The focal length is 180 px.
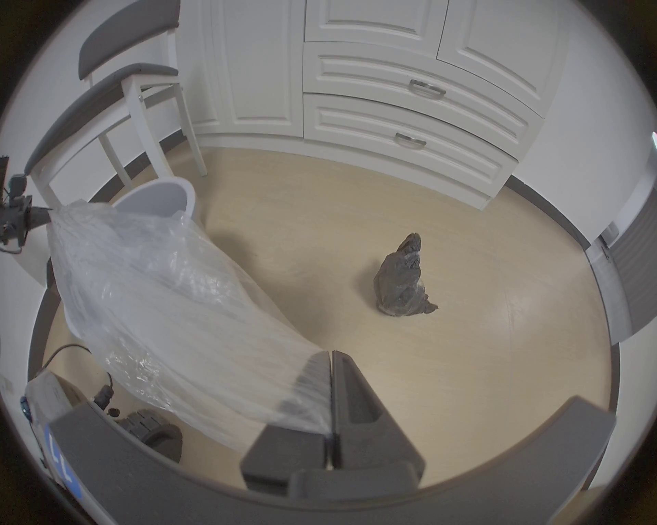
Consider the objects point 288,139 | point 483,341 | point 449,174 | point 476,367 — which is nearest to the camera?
point 476,367

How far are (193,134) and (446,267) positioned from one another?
3.064ft

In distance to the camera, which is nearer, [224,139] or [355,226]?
[355,226]

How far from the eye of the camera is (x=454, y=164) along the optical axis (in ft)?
1.65

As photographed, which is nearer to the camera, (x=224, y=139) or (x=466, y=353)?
(x=466, y=353)

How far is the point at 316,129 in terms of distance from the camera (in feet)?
1.90

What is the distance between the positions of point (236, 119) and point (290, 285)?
802 millimetres

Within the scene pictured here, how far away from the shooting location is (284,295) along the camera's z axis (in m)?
0.36

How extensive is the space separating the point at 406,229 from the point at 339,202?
0.711 ft

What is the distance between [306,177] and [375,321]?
1.741 ft

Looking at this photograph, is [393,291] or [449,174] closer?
[393,291]

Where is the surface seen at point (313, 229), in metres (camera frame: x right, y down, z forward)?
(-0.041, -0.087, 0.462)

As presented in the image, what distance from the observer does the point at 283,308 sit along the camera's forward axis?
0.34 meters

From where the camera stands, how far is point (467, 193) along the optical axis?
0.57 metres

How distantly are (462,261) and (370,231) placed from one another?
28.7cm

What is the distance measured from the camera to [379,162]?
62.4cm

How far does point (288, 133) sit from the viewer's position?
620mm

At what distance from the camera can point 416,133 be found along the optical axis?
1.558 ft

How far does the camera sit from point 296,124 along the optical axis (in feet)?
1.91

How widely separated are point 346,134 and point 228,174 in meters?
0.48

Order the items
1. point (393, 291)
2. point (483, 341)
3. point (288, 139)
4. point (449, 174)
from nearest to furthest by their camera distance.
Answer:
point (393, 291)
point (483, 341)
point (449, 174)
point (288, 139)

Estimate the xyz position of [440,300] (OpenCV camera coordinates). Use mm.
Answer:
(262, 89, 370)

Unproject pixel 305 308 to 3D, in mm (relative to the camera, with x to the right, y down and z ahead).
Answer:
(-47, 91, 346)
